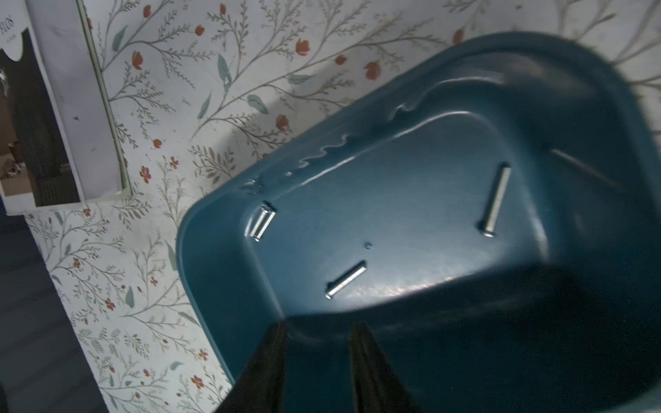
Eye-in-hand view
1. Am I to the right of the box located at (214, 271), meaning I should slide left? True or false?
true
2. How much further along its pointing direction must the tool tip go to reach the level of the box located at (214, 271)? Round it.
8 centimetres
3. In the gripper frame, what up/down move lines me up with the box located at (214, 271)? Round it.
down 4 centimetres
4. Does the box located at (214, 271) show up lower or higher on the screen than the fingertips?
higher
